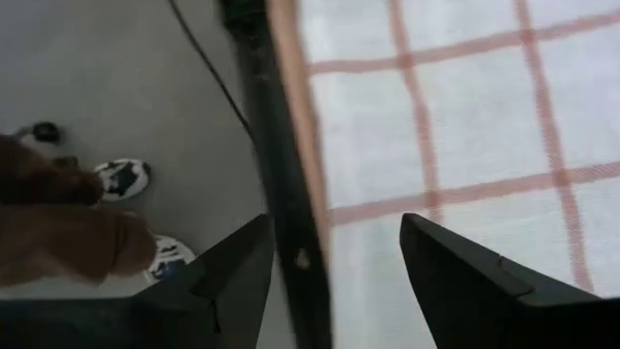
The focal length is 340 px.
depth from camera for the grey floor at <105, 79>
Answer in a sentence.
I'd say 16.8 centimetres.
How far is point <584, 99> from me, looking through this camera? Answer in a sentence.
The depth is 14.2 centimetres.
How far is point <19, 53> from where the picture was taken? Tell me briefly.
Looks like 17.6 centimetres.
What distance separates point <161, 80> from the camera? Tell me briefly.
16.4 centimetres or so.
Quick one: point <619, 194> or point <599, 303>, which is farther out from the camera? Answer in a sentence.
The more distant is point <619, 194>.
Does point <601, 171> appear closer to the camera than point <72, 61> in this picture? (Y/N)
Y.
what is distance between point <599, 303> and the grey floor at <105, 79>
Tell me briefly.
Estimated: 19.9 centimetres.
